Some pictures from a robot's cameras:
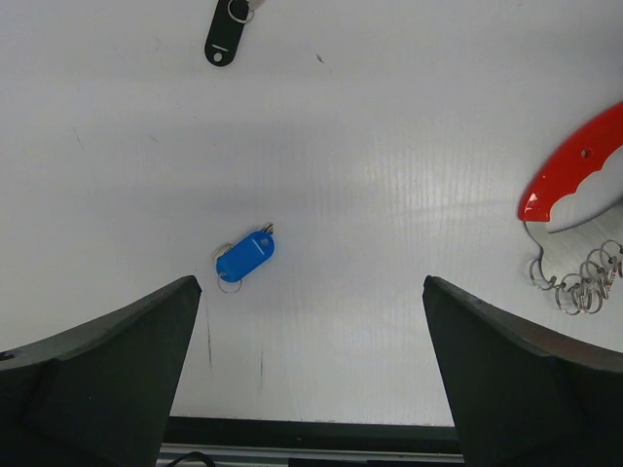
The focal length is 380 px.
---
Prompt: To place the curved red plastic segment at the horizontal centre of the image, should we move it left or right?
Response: Left.

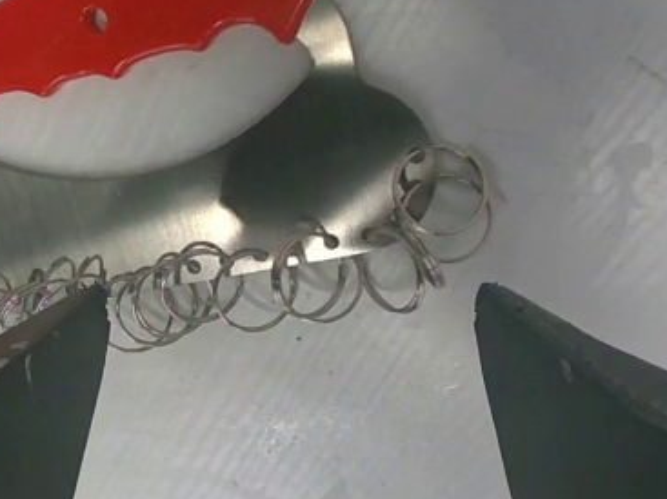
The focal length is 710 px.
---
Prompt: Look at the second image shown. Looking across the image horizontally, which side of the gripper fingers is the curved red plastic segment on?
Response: Left.

